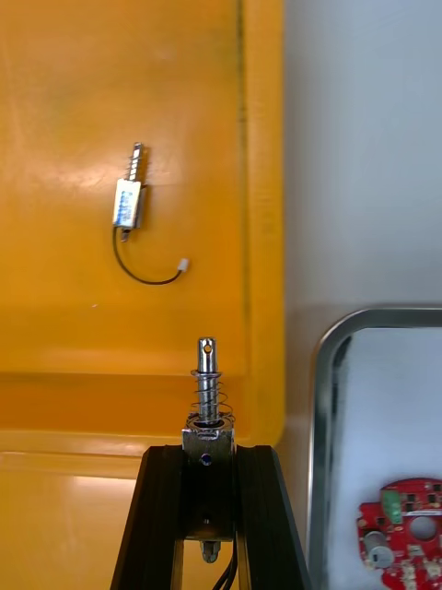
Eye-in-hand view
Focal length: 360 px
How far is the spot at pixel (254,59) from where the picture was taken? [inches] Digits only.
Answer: 6.2
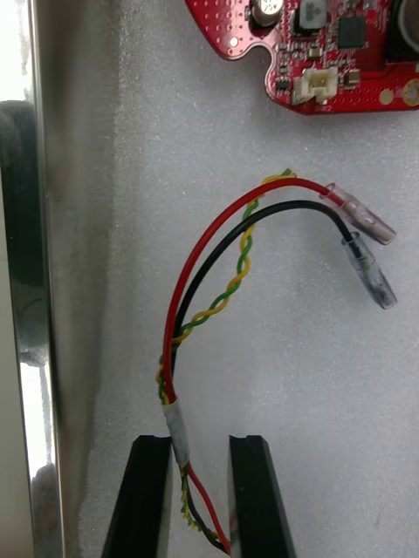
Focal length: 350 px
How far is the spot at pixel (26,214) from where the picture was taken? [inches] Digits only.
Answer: 3.3
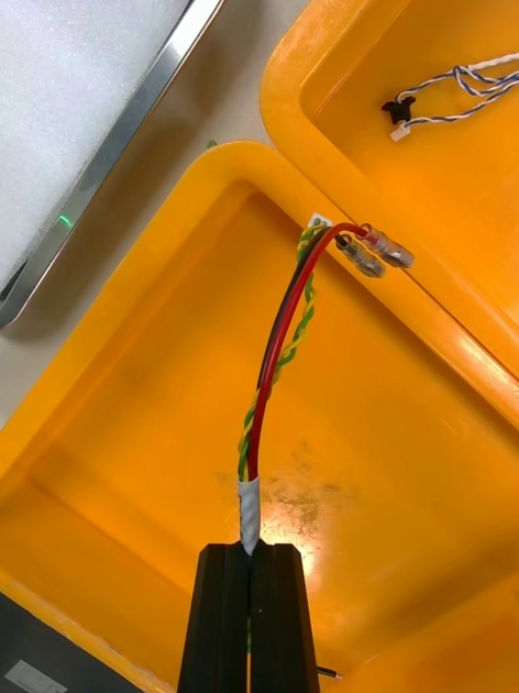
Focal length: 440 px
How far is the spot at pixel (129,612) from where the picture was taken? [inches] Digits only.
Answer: 11.8
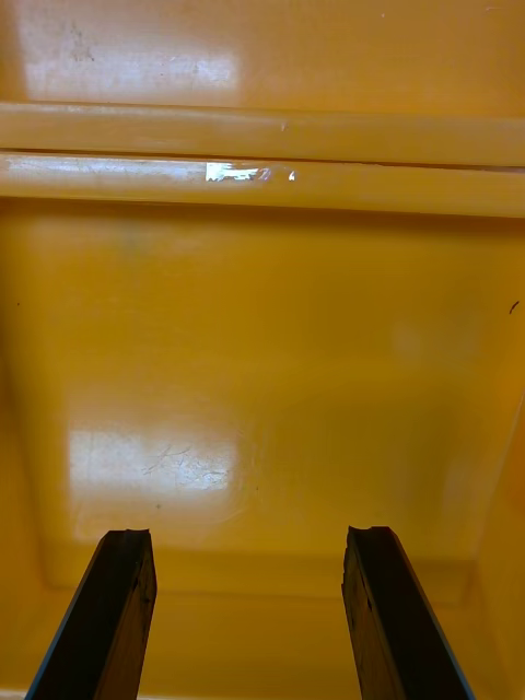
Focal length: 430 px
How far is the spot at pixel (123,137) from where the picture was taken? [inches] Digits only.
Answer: 5.8
